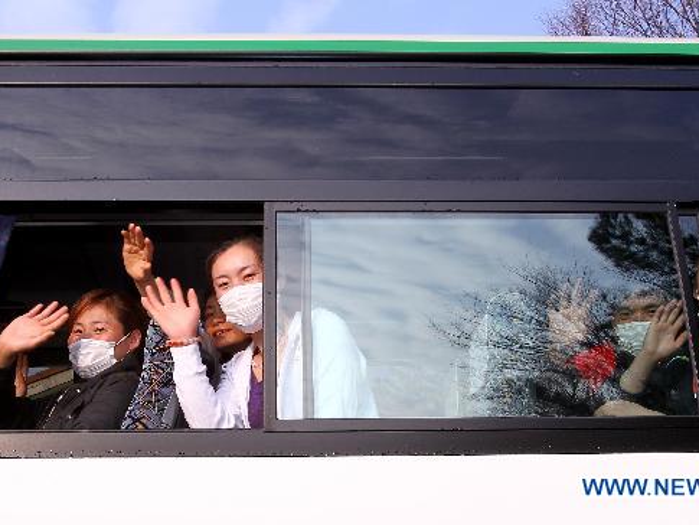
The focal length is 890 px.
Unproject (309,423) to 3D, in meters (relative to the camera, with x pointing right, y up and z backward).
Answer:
(-0.14, -0.54, -3.01)

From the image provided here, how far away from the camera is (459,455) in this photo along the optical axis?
298cm

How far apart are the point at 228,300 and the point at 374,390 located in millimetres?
856

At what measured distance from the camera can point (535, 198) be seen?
317cm

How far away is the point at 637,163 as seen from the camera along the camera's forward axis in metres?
3.26

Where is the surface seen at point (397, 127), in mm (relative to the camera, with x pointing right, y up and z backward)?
(179, 507, -3340)

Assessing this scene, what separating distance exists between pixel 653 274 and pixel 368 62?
4.38ft

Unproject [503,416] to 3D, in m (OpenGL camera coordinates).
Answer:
(0.53, -0.53, -3.06)

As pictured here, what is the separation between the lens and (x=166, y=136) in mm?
3298

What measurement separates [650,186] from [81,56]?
218 cm

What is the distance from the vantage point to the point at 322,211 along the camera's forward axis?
3180 mm

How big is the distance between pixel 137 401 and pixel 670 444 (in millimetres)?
1996

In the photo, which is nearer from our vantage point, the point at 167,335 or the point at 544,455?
the point at 544,455

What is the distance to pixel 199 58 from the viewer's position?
3.39 metres

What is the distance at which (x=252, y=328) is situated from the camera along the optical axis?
11.7 ft

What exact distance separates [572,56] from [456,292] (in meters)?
1.03

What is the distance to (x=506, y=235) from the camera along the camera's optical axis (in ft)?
10.6

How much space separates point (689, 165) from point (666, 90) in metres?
0.35

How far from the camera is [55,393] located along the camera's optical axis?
4.28m
